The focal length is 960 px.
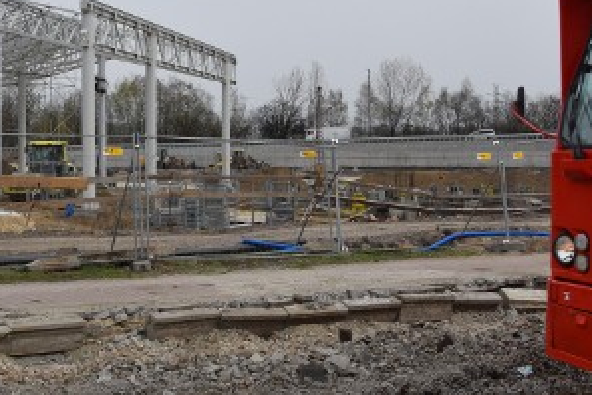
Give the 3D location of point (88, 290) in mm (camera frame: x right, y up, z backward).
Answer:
(-2815, -1264, -12918)

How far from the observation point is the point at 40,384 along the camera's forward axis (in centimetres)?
899

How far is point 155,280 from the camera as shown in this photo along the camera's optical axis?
46.0ft

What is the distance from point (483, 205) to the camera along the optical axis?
92.9 ft

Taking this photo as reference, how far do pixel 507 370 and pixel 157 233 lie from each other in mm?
10806

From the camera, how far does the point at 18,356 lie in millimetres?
9832

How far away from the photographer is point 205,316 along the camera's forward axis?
1064cm

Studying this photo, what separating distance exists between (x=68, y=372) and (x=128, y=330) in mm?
1335

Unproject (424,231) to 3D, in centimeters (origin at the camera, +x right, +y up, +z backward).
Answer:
(298, -78, -2265)

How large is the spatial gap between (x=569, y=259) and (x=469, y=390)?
2.25 metres

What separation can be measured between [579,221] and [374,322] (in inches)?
200

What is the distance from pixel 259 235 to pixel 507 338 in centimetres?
908

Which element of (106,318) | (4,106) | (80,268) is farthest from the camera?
(4,106)

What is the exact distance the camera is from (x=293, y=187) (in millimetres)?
18405

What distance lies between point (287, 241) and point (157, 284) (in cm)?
486

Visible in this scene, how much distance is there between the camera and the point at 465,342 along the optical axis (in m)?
10.6

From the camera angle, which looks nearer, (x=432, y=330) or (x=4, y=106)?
(x=432, y=330)

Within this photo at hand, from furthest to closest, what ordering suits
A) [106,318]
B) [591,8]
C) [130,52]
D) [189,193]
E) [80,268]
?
[130,52] > [189,193] > [80,268] > [106,318] > [591,8]

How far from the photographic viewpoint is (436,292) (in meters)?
12.9

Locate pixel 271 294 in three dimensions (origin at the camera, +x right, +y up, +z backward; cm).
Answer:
(-34, -128, -1277)

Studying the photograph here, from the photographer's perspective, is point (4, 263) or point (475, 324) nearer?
point (475, 324)

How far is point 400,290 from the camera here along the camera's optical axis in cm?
1331
